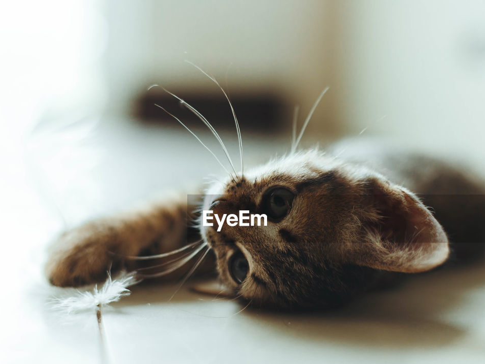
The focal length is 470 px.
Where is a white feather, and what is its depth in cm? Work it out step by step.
Pixel: (97, 295)
Edges: (56, 308), (137, 280)
Apparent size = √((137 - 56)² + (308 - 280)²) = 86 px
Real size ≈ 3.7 cm
Distance = focal length × real size / apparent size = 470 × 3.7 / 86 = 20.2 cm
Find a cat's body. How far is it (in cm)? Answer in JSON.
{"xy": [302, 228], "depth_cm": 19.3}
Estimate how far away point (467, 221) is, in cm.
23.2
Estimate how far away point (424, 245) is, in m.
0.182
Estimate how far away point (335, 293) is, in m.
0.201
